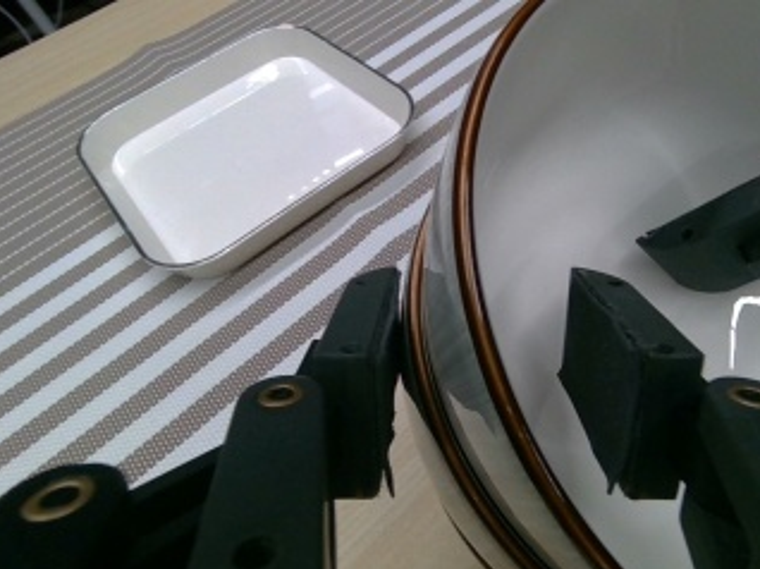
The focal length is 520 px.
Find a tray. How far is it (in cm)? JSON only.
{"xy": [252, 137], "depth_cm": 29.3}
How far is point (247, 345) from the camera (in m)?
0.218
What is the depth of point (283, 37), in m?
0.325
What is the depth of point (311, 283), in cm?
23.2
